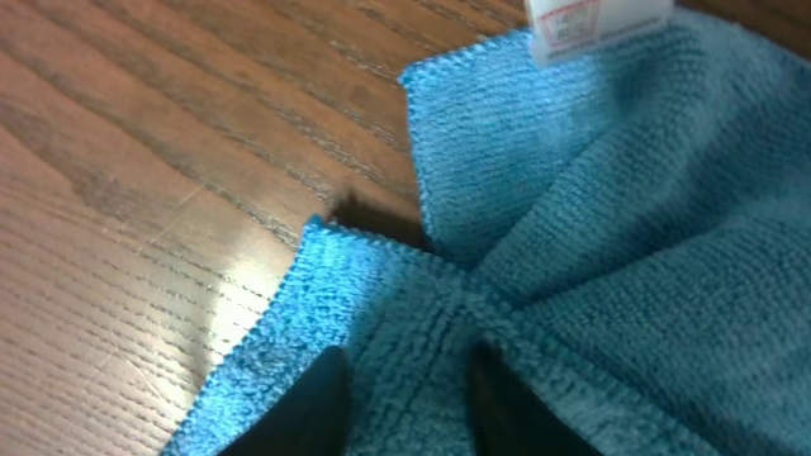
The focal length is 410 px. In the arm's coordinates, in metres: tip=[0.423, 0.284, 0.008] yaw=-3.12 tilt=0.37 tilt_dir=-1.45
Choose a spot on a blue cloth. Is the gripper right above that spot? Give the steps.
Blue cloth: pixel (615, 164)
Spot straight below the gripper: (400, 377)
Gap right in the image ≈ 0.048 m
Gap up in the image ≈ 0.049 m
Image right, in the arm's axes = (cos(yaw), sin(yaw)) = (cos(-3.12), sin(-3.12)) = (-1.000, -0.022)
Image up, in the arm's axes = (-sin(yaw), cos(yaw)) = (0.022, -1.000)
Move = gap right × image right + gap up × image up = 0.048 × (-1.000, -0.022) + 0.049 × (0.022, -1.000) = (-0.047, -0.050) m
Goal = tip + move = (0.423, 0.284) + (-0.047, -0.050) = (0.376, 0.234) m
Distance to move = √((-0.047)² + (-0.050)²) = 0.069 m
Lined up (within 0.02 m)? 0.069 ≥ 0.02, so no
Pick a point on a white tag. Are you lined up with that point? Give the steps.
White tag: pixel (575, 24)
Spot straight below the gripper: (400, 377)
Gap right in the image ≈ 0.039 m
Gap up in the image ≈ 0.080 m
Image right, in the arm's axes = (cos(yaw), sin(yaw)) = (cos(-3.12), sin(-3.12)) = (-1.000, -0.022)
Image up, in the arm's axes = (-sin(yaw), cos(yaw)) = (0.022, -1.000)
Move = gap right × image right + gap up × image up = 0.039 × (-1.000, -0.022) + 0.080 × (0.022, -1.000) = (-0.037, -0.081) m
Goal = tip + move = (0.423, 0.284) + (-0.037, -0.081) = (0.386, 0.203) m
Distance to move = √((-0.037)² + (-0.081)²) = 0.089 m
Lined up (within 0.02 m)? 0.089 ≥ 0.02, so no
